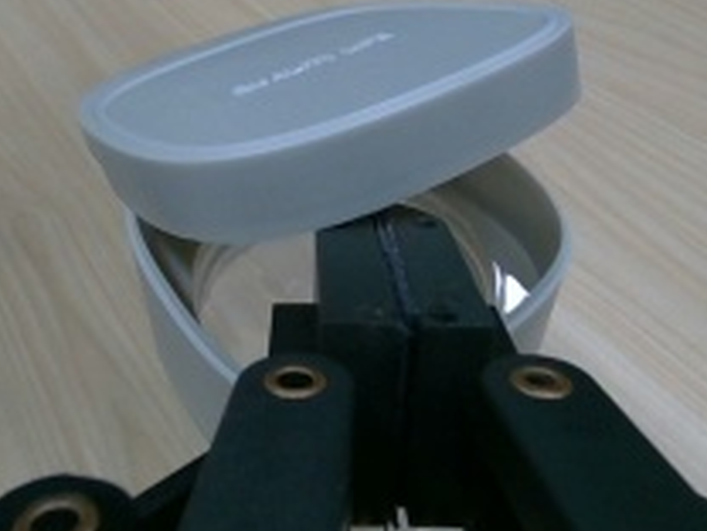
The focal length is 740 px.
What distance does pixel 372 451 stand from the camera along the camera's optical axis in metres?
0.08

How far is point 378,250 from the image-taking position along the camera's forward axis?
95 millimetres

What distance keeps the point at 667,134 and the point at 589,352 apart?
0.401 feet

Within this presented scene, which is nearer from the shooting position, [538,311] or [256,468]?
[256,468]

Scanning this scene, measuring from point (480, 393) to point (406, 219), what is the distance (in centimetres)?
3.9

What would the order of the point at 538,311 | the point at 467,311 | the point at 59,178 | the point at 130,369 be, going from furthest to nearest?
the point at 59,178 > the point at 130,369 > the point at 538,311 > the point at 467,311

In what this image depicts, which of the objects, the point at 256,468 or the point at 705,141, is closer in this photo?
the point at 256,468

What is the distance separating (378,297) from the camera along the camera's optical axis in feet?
0.28

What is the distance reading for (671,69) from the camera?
13.52 inches

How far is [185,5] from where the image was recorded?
0.38m

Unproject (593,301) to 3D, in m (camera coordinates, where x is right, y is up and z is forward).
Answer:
(0.081, -0.012, 0.257)

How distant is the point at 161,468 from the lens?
0.21 m

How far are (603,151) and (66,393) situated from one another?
0.736 feet

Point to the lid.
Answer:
[341, 117]

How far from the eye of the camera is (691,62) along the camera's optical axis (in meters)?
0.35

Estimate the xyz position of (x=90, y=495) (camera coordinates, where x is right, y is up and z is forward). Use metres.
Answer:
(-0.022, -0.019, 0.060)

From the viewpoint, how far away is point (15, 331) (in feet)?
0.80

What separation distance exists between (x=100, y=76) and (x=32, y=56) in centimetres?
4.2
